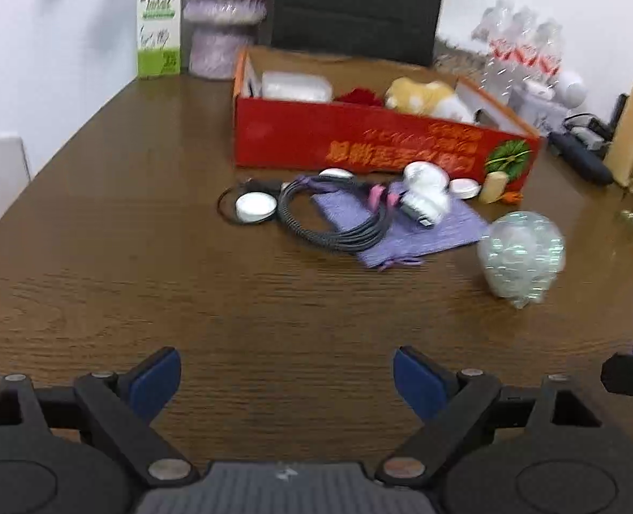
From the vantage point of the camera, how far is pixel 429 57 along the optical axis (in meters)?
0.563

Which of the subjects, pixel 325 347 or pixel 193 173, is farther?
pixel 193 173

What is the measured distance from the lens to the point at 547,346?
24.4 centimetres

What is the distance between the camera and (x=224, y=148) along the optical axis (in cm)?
39.1

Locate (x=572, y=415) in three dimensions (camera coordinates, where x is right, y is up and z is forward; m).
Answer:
(0.064, -0.039, 0.078)

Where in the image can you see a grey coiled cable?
[334, 220]

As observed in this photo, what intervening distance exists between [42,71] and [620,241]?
3.364ft

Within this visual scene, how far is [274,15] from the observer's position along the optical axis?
515mm

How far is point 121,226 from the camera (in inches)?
10.95

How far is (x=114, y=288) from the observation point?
0.232 metres

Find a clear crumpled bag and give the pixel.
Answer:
[518,259]

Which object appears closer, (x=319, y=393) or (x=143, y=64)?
(x=319, y=393)

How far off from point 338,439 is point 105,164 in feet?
1.069

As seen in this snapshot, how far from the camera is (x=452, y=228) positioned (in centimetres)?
32.6

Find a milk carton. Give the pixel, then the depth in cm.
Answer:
[158, 10], 50.2 cm

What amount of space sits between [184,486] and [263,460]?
128 millimetres

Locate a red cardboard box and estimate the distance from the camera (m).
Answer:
(377, 148), 0.363 m

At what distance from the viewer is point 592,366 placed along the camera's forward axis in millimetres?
234

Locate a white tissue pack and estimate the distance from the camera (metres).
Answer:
[295,85], 0.464 metres

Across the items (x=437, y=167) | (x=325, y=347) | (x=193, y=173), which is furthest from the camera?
(x=437, y=167)

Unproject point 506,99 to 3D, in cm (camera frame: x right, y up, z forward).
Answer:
(36.9, 29.9, 66.5)

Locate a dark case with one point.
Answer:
(581, 157)

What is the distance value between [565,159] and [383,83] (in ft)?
1.061
